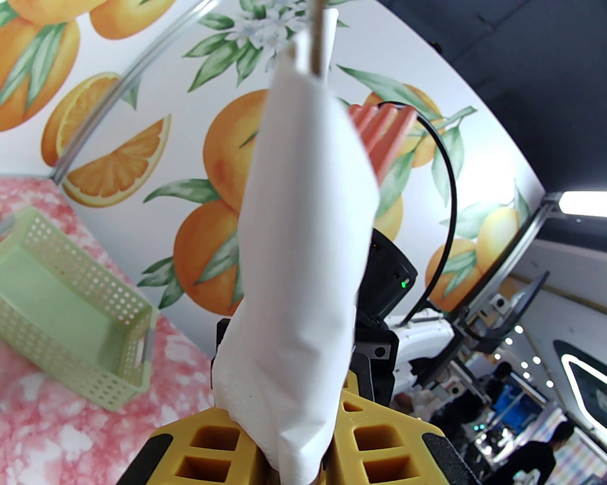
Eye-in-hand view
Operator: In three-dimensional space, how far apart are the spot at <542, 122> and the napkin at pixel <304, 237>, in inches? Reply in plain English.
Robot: Taking depth into account, the spot at <542, 122> and the napkin at pixel <304, 237> are 144.5 in apart.
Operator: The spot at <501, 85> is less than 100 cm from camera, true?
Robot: No.
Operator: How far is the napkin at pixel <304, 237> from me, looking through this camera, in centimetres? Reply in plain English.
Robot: The napkin at pixel <304, 237> lies at roughly 5.0 cm from the camera.
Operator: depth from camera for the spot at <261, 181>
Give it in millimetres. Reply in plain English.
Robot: The distance from the camera to the spot at <261, 181> is 54 mm.
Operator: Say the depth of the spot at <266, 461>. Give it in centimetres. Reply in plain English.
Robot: Measured from the camera, the spot at <266, 461> is 6.3 cm away.
